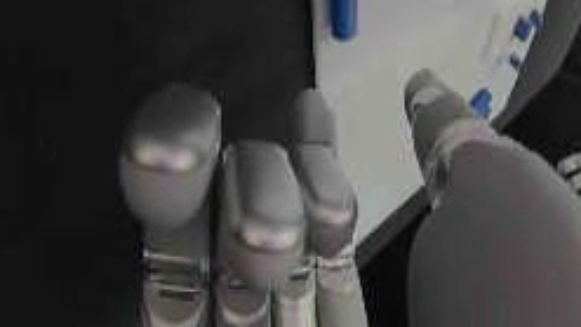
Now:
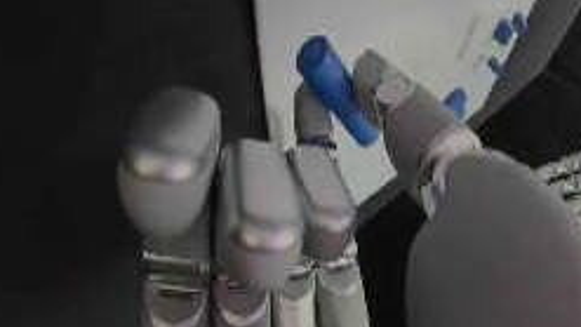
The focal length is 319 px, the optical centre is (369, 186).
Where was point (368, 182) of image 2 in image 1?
[404, 187]
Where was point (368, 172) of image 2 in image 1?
[404, 177]
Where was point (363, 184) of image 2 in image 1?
[399, 189]
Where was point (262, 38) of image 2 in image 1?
[317, 39]
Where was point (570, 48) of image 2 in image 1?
out of view
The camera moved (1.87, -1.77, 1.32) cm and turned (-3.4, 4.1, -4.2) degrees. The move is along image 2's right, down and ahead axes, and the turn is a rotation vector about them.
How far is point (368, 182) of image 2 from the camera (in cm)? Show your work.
Same point in image 1: (404, 187)
Lens distortion: small
Without the rotation = (404, 187) rotated by (3.4, -4.1, 4.2) degrees = (382, 170)
Parallax in x = 382 - 368 = 14 px
Pixels from centre = 382 - 369 = 13 px
Depth = (focal length · move right - pixels from centre · move ahead) / parallax = (319 · 1.87 - 13 · 1.32) / 14 = (596.53 - 17.16) / 14 = 579.37 / 14 = 41.4 cm
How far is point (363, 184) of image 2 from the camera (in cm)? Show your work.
Same point in image 1: (399, 189)
Lens distortion: small
Without the rotation = (399, 189) rotated by (3.4, -4.1, 4.2) degrees = (377, 171)
Parallax in x = 377 - 363 = 14 px
Pixels from centre = 377 - 369 = 8 px
Depth = (focal length · move right - pixels from centre · move ahead) / parallax = (319 · 1.87 - 8 · 1.32) / 14 = (596.53 - 10.56) / 14 = 585.97 / 14 = 41.9 cm
